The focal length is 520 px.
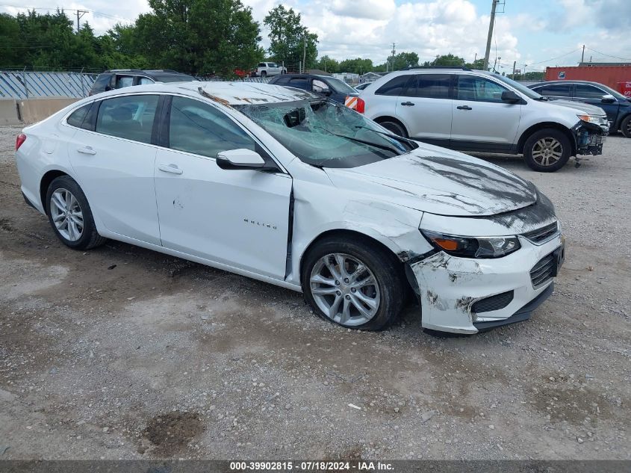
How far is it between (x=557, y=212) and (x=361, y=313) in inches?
167

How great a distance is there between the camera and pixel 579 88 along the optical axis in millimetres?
14859

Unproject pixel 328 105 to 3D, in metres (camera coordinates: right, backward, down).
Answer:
(0.12, -4.75, -1.19)

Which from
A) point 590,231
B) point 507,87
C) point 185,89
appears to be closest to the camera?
point 185,89

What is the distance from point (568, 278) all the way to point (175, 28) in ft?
112

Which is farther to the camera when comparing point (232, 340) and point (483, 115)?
point (483, 115)

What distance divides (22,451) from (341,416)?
5.28ft

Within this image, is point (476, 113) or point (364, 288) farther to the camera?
point (476, 113)

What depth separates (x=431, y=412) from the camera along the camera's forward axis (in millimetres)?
2871

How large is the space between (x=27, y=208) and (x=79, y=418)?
16.0 feet

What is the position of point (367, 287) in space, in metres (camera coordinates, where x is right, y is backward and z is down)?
(0.35, -3.57, 0.35)

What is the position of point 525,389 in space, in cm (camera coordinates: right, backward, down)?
(124, -307, 90)

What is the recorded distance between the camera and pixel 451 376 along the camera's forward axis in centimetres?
320

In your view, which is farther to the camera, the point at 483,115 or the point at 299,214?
the point at 483,115

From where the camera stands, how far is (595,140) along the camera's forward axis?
30.6ft

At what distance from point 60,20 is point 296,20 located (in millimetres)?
28517

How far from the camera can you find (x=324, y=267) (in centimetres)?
368

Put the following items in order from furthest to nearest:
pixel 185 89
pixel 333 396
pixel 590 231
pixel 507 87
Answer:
pixel 507 87 > pixel 590 231 > pixel 185 89 > pixel 333 396

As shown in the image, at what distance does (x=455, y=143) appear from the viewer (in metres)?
9.91

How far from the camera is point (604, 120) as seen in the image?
377 inches

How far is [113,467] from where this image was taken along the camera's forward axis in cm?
247

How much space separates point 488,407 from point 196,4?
3535cm

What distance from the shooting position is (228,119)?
3988 mm
